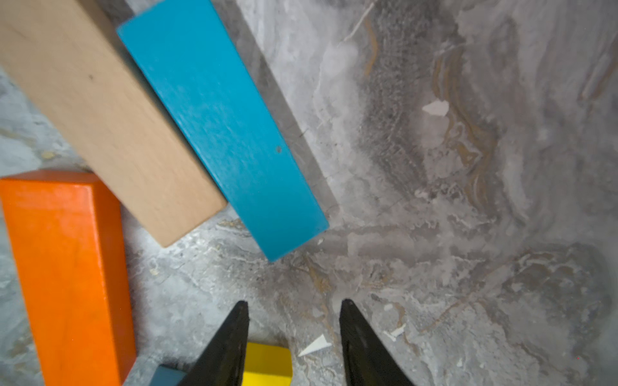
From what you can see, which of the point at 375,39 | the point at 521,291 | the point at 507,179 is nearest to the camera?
the point at 375,39

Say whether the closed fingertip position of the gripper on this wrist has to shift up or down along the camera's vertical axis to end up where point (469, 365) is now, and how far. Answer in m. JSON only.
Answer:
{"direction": "down", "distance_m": 0.059}

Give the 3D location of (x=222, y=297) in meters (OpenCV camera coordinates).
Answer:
(-0.036, 0.049, 0.106)

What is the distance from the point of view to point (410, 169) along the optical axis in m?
0.104

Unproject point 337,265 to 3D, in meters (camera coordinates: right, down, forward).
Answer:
(0.021, 0.036, 0.111)

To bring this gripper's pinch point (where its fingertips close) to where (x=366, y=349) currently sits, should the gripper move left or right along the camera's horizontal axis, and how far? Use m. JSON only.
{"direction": "right", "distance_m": 0.021}

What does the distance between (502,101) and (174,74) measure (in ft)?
0.464

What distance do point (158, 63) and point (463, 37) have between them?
121mm

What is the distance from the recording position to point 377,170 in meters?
0.102

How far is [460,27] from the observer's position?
0.092 m

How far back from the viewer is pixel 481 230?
0.392ft

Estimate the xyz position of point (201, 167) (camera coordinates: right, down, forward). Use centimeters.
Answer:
(-3.4, -0.8, 7.8)

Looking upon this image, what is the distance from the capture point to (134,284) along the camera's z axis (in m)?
0.098

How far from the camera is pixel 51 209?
7.3cm

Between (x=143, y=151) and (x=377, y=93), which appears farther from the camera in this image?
(x=377, y=93)

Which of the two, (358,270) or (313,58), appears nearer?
(313,58)

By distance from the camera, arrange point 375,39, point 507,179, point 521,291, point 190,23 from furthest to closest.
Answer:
1. point 521,291
2. point 507,179
3. point 375,39
4. point 190,23

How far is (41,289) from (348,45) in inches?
5.65

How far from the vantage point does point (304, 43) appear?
0.277 feet

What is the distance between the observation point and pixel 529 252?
0.422 ft

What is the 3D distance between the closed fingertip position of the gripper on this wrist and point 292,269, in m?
0.019

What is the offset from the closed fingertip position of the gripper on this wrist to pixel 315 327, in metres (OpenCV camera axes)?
(0.010, 0.019, 0.023)

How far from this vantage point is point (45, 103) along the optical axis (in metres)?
0.066

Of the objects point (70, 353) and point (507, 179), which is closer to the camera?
point (70, 353)

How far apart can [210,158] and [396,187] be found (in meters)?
0.085

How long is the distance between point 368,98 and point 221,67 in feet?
0.197

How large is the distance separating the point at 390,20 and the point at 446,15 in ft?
0.082
